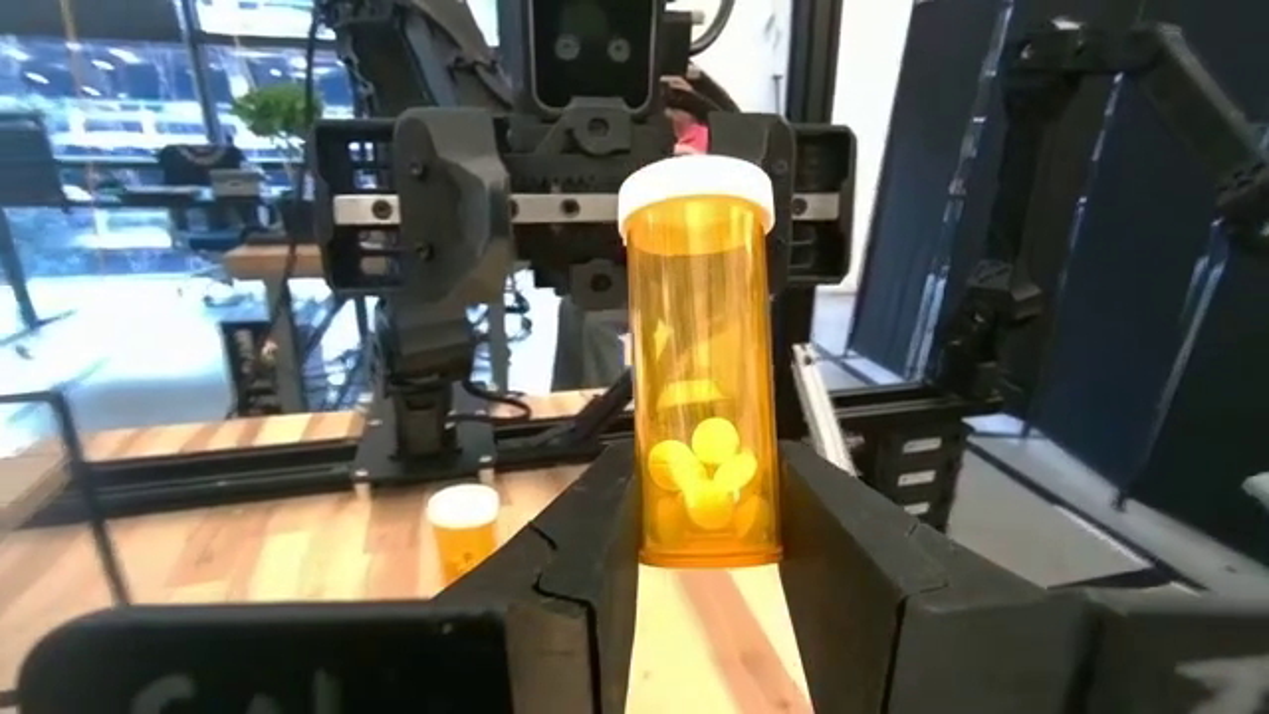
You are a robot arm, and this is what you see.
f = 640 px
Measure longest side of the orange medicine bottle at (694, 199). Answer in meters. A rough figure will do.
0.06 m
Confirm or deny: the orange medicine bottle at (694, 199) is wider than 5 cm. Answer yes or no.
no
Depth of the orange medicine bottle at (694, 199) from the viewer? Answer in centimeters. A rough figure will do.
10 cm
